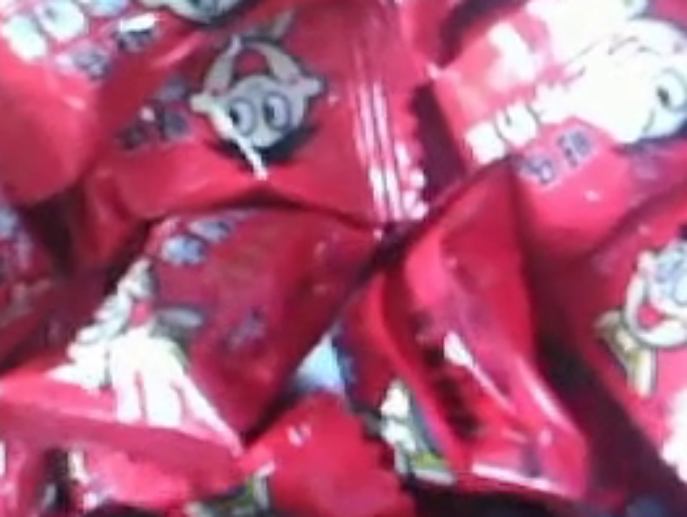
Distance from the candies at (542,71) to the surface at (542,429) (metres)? 0.031 metres
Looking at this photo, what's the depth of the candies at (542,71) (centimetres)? 11.1 centimetres
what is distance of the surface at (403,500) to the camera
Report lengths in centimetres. 11.7 centimetres
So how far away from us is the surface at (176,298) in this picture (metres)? 0.117 metres
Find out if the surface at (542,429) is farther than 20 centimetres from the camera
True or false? False
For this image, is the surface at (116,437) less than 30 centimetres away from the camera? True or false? True
